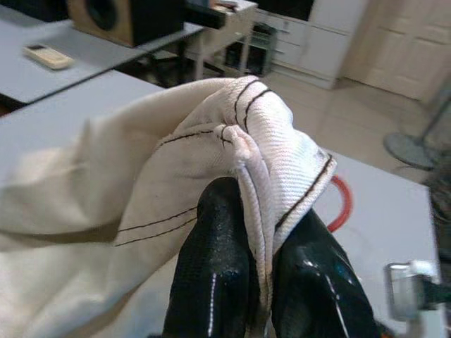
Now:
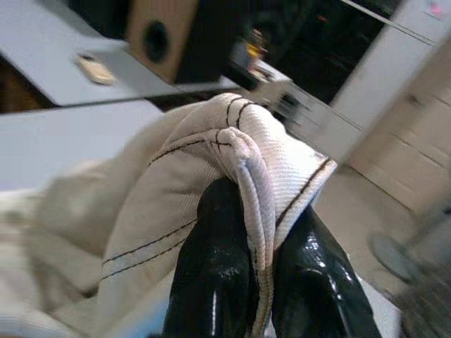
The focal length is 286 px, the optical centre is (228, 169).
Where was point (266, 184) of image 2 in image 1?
moved
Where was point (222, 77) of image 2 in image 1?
[185, 24]
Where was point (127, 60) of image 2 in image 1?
[80, 38]
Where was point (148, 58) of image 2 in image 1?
[99, 27]
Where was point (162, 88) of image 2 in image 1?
[125, 53]
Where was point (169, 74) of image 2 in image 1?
[127, 37]
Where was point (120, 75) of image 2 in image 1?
[78, 55]
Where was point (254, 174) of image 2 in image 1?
moved
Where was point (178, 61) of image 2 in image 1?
[131, 19]
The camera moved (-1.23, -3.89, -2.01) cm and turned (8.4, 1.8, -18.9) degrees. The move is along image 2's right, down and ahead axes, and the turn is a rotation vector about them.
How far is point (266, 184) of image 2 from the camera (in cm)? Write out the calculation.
Match in image 1: it moved, so can't triangulate
Depth by eye ~ 6.3 cm
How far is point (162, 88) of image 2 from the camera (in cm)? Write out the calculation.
Match in image 1: (125, 53)
Lens distortion: small
Corrected for the turn = (125, 53) rotated by (-8.4, -1.8, 18.9) degrees = (156, 71)
Disparity in y = 71 - 88 = -17 px
Pixels from centre = 71 - 169 = -98 px
Depth = (focal length * move down - pixels from centre * move ahead) / disparity = (286 * (-3.89) - (-98) * (-2.01)) / (-17) = (-1112.54 - 196.98) / (-17) = -1309.52 / (-17) = 77.0 cm
